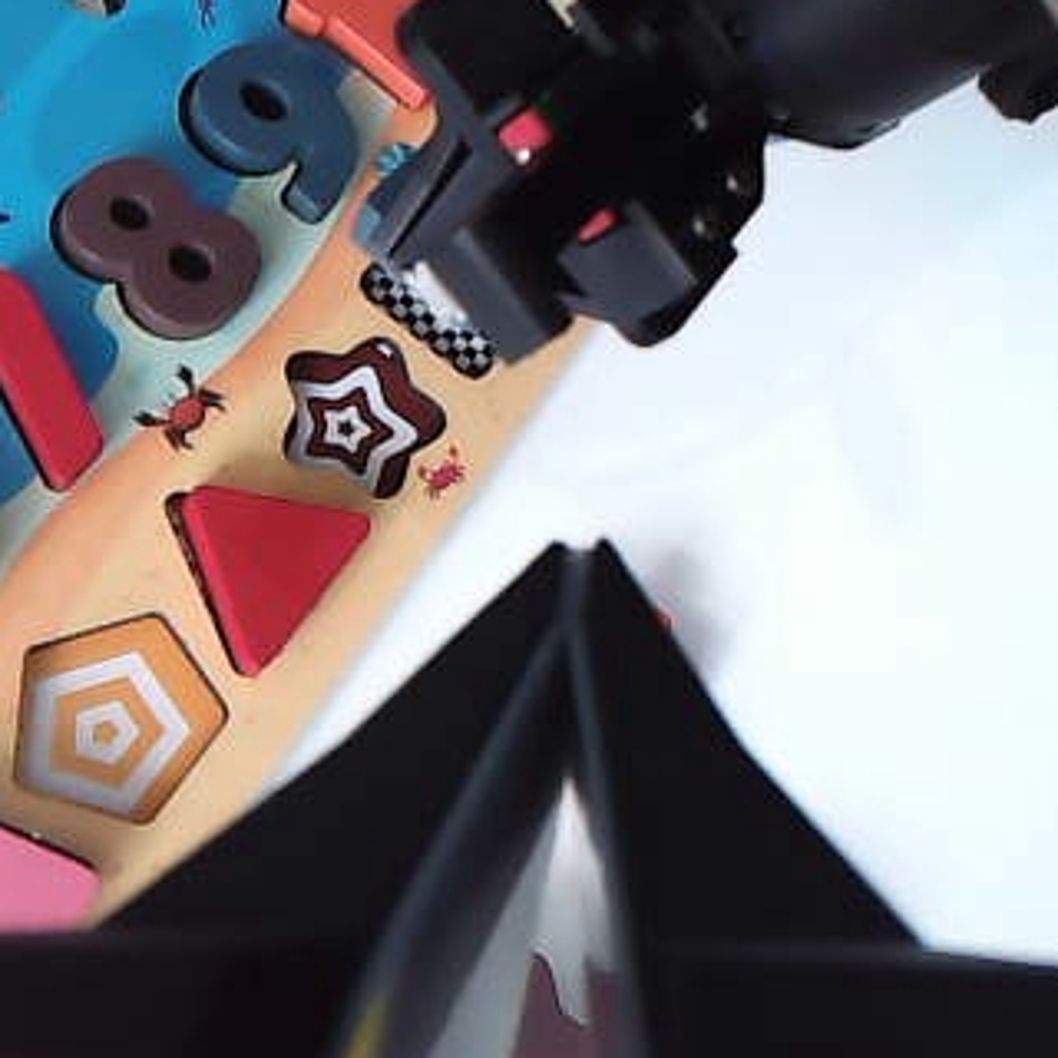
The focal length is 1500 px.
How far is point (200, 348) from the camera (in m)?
0.352
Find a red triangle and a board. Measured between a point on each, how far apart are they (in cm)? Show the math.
Red triangle: at (269, 553), depth ≈ 33.3 cm
Board: at (24, 444), depth ≈ 32.6 cm
Difference across the image ≈ 5.7 cm
Depth difference = 33.3 - 32.6 = 0.7 cm
Straight-line distance = sqrt(difference across the image^2 + depth difference^2) = sqrt(5.7^2 + 0.7^2) = 5.7 cm
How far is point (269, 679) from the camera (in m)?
0.330
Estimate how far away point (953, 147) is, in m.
0.465
